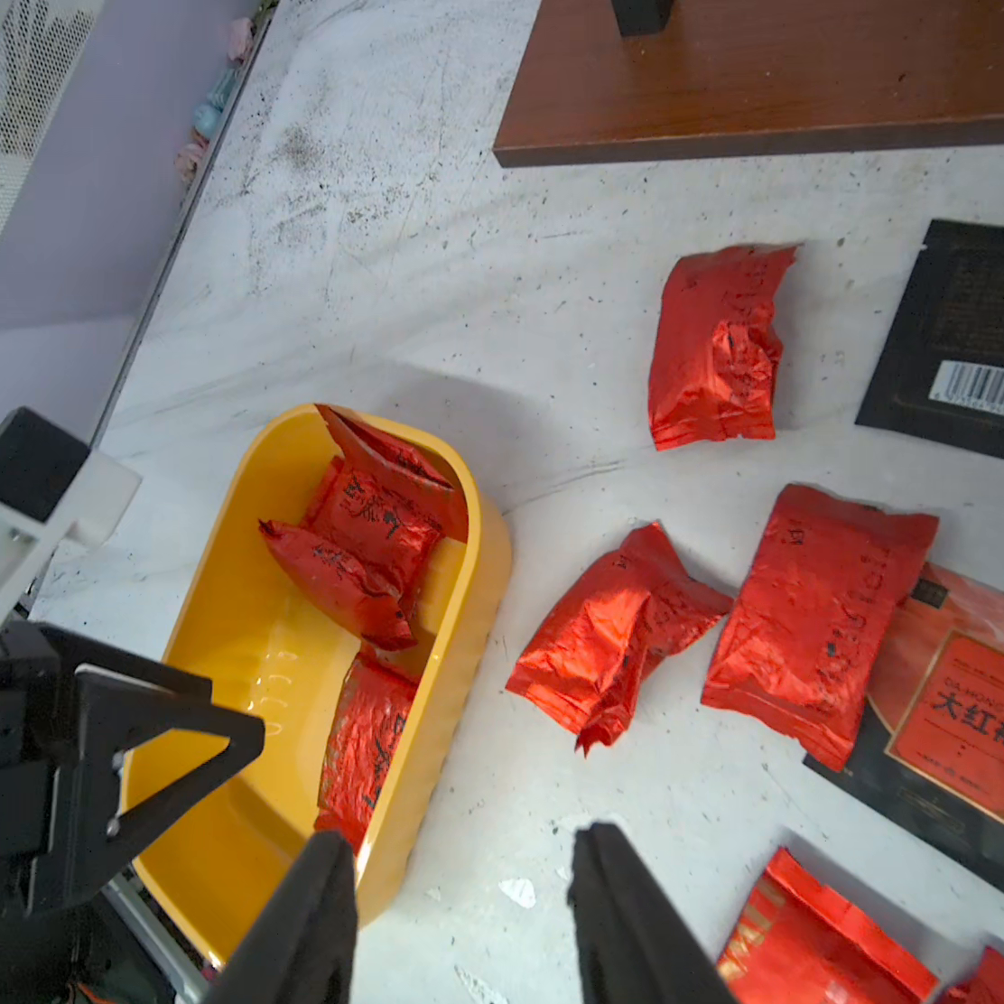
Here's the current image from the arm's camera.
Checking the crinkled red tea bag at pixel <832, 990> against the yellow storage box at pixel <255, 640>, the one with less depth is the crinkled red tea bag.
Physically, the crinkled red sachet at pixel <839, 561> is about nine centimetres in length.
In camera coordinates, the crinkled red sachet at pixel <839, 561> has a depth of twenty-three centimetres.
